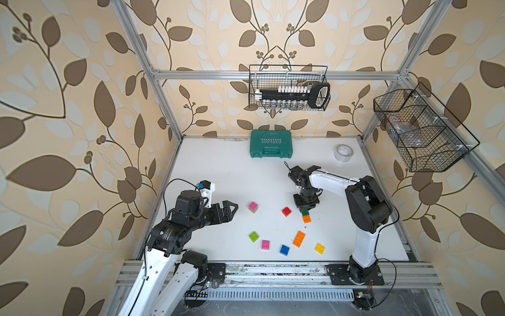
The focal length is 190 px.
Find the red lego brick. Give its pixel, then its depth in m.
(286, 211), 0.905 m
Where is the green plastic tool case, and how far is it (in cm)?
(263, 143), 114.1 cm
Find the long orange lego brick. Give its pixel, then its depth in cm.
(298, 240), 82.9 cm
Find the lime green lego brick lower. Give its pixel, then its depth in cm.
(253, 236), 83.5 cm
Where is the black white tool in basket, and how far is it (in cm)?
(316, 95), 84.8 cm
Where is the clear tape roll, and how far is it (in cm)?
(342, 152), 114.3 cm
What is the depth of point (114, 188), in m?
0.734
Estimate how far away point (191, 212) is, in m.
0.540
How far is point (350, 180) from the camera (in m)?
0.572
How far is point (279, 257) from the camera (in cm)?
80.3
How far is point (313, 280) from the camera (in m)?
0.745
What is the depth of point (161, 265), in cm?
44.3
